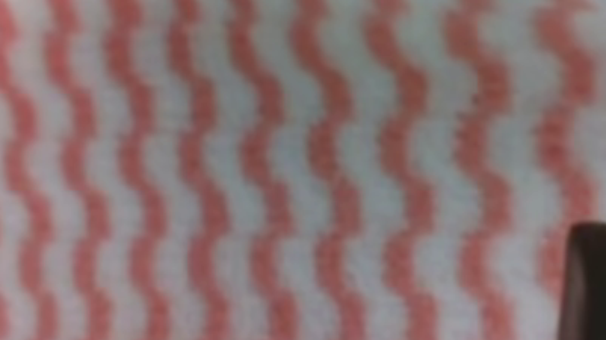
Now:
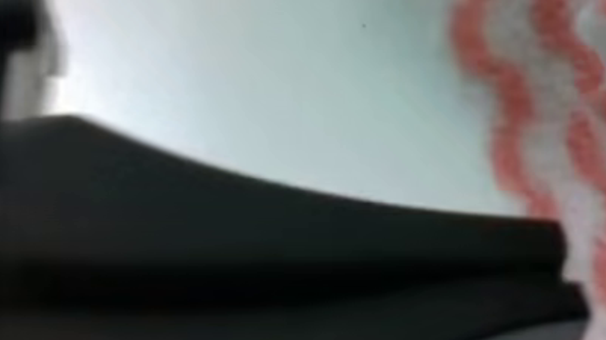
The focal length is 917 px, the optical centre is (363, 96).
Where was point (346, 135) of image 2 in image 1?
out of view
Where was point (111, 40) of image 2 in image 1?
out of view
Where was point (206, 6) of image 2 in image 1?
out of view
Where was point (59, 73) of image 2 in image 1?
out of view
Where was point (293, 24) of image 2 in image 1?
out of view
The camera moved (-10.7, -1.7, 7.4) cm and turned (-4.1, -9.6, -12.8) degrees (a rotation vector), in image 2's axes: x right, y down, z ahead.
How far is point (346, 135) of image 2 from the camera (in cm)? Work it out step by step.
Match in image 1: out of view, so can't triangulate
Depth ≈ 18.3 cm
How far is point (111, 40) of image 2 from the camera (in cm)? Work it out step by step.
Match in image 1: out of view, so can't triangulate
Depth ≈ 21.5 cm
